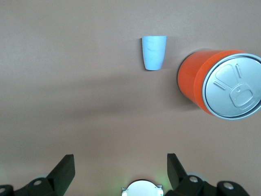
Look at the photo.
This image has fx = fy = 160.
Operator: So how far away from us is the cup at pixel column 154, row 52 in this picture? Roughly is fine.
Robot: 50 cm
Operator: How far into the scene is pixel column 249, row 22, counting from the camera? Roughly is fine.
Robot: 51 cm
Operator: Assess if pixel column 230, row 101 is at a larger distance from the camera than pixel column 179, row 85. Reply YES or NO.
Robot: NO
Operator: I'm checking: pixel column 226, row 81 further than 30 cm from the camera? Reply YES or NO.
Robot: YES
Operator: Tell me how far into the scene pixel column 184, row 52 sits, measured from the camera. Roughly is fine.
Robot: 55 cm
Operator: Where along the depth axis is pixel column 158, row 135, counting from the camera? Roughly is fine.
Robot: 64 cm
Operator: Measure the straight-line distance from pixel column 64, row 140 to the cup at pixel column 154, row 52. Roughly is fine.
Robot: 50 cm
